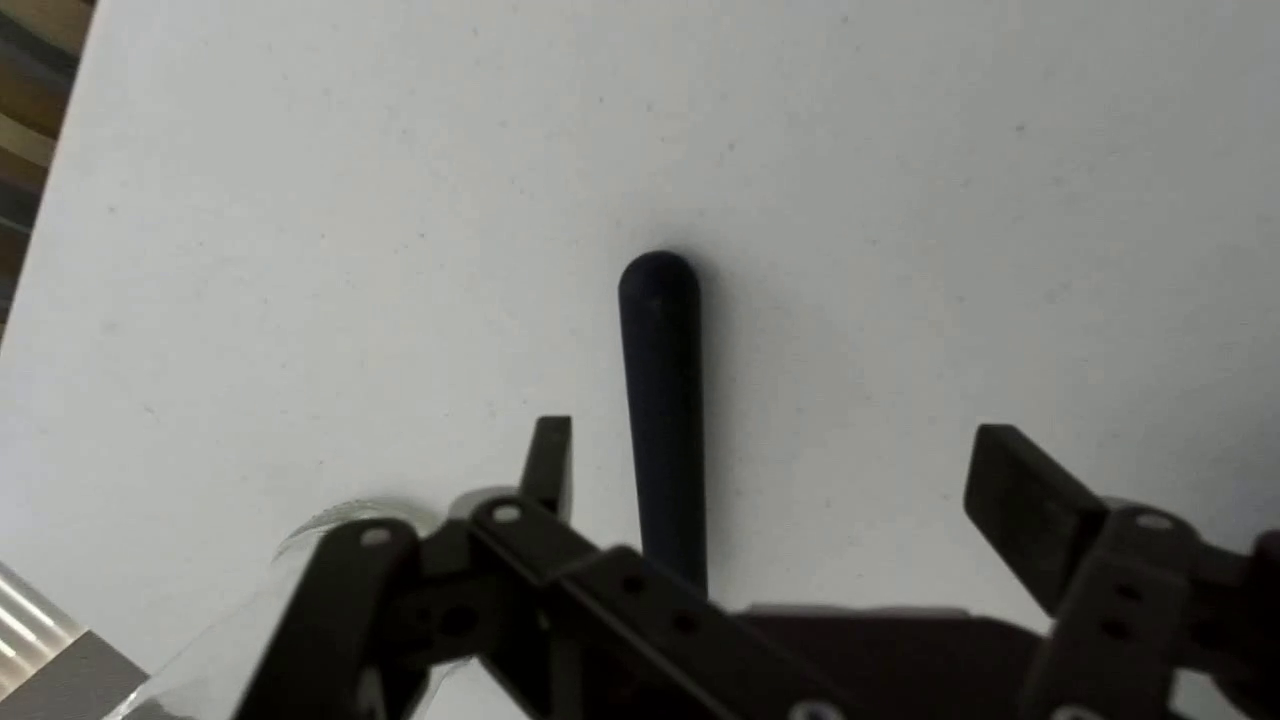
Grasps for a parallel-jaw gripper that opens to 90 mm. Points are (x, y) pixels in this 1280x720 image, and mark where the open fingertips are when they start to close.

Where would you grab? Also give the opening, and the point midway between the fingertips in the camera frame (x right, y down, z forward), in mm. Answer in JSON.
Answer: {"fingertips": [[607, 412], [741, 424]], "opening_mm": 45, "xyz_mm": [10, 18, 240]}

